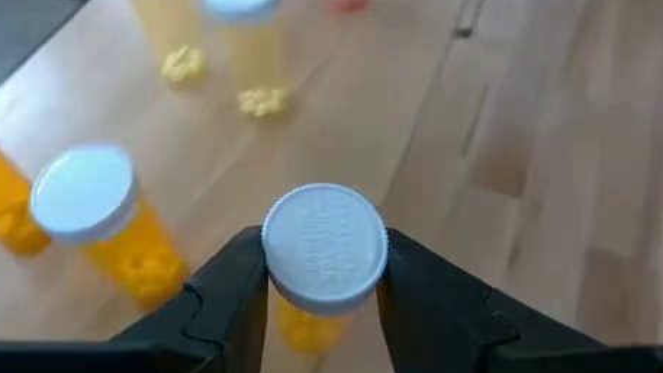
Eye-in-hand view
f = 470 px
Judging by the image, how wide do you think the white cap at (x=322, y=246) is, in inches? Roughly 1.0 in.
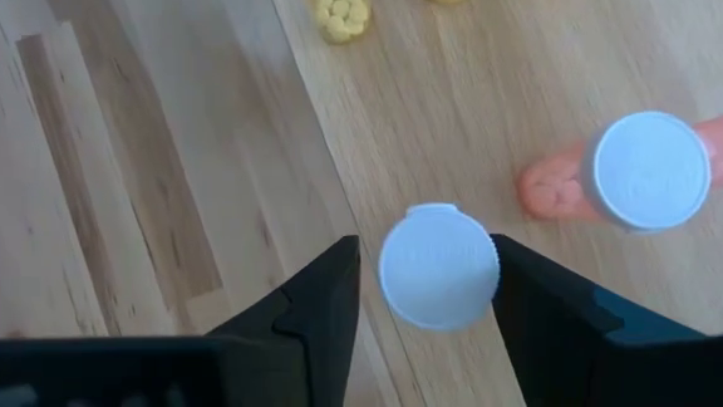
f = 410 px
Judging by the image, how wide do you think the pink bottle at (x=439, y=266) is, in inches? Roughly 1.0 in.
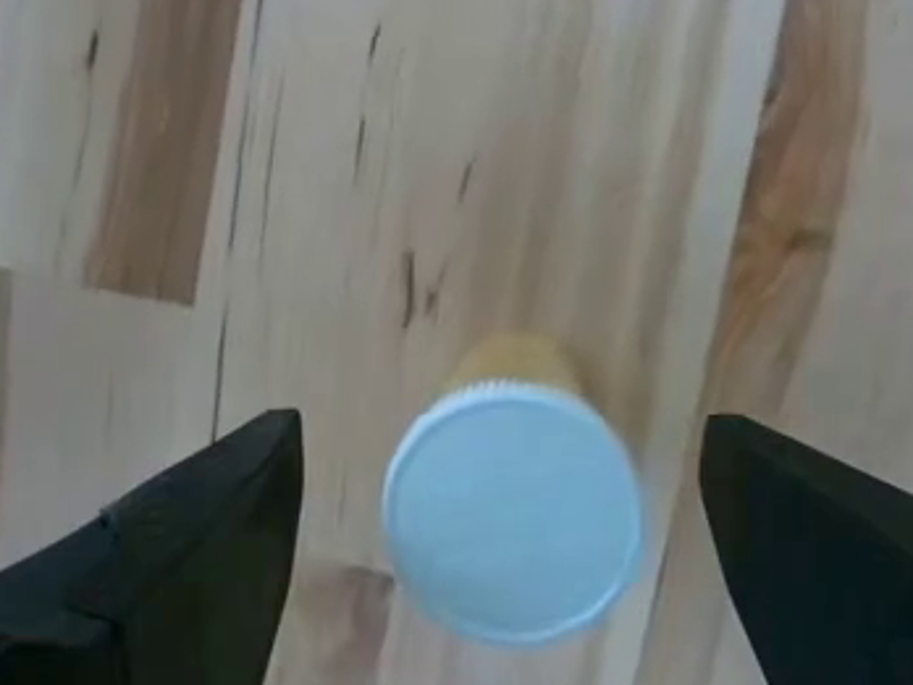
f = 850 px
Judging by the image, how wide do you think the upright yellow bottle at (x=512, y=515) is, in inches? Roughly 1.0 in.
